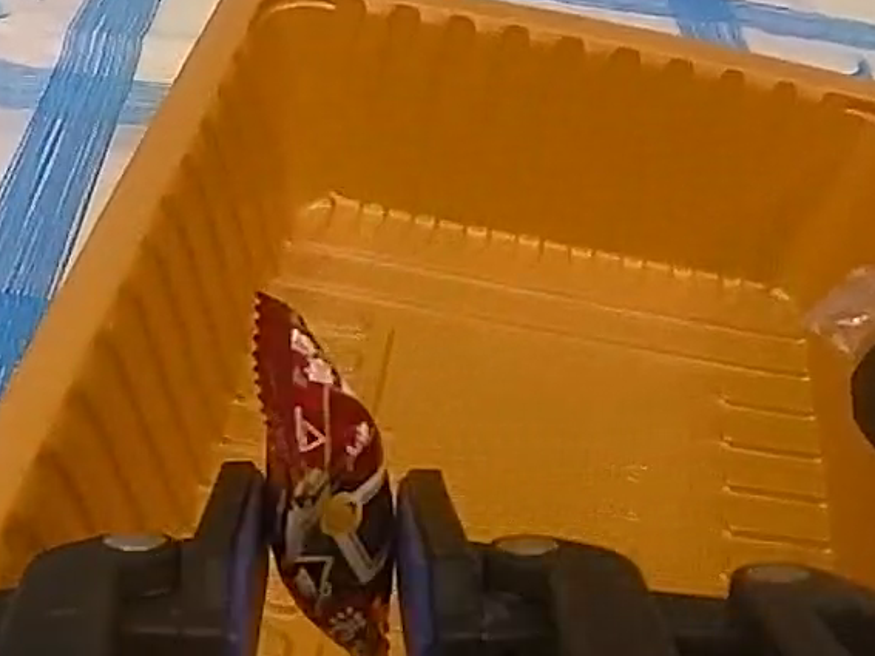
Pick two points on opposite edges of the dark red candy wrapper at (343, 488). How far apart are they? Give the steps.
Actual size ≈ 1.5 cm
Edges: (268, 495), (389, 484)
Size in pixels = √((389 - 268)² + (495 - 484)²) = 121 px
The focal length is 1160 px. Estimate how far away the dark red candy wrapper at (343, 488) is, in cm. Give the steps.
Distance = focal length · actual size / size in pixels = 1160 · 1.5 / 121 = 14.4 cm
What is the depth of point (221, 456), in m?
0.275
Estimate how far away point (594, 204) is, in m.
0.339
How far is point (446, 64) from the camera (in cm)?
33.0
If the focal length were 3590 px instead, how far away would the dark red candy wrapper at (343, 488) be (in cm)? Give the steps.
Distance = focal length · actual size / size in pixels = 3590 · 1.5 / 121 = 44.5 cm
